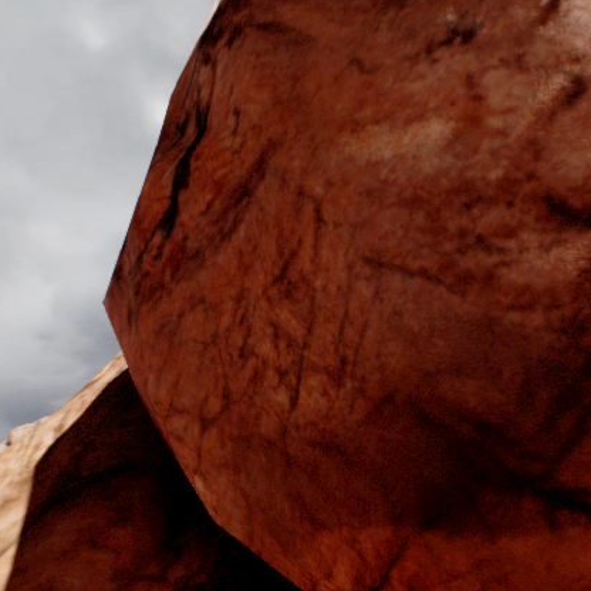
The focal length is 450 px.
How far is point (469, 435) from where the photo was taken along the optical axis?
150 inches

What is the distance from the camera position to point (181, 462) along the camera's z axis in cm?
719

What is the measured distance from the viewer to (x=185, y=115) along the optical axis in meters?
7.96

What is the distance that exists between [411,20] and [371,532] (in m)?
5.32

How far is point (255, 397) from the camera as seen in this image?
19.4ft

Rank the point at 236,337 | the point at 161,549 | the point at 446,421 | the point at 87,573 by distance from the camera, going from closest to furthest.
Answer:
the point at 446,421, the point at 236,337, the point at 87,573, the point at 161,549

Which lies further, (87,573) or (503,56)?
(87,573)

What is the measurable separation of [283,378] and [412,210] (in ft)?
8.10

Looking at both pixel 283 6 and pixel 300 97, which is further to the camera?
pixel 283 6

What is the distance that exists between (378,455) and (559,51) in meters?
3.91

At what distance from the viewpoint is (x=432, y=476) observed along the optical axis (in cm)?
407

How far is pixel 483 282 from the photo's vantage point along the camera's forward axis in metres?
3.73

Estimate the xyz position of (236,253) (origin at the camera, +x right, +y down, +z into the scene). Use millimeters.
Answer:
(-789, -524, 6282)

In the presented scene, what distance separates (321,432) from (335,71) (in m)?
4.08

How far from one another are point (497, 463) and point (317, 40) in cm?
512

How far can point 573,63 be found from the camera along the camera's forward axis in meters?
3.92

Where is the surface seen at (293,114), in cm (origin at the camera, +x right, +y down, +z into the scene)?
(-2, -212, 580)

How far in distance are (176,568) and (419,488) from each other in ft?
18.2

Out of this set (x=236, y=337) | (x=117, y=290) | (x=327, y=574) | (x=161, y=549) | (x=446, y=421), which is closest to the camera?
(x=446, y=421)

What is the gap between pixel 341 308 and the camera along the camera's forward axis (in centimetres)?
480

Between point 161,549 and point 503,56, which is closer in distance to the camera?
point 503,56

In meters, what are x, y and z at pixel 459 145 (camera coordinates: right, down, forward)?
(1.47, -1.31, 4.23)

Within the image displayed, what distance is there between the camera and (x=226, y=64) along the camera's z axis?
6.95 m
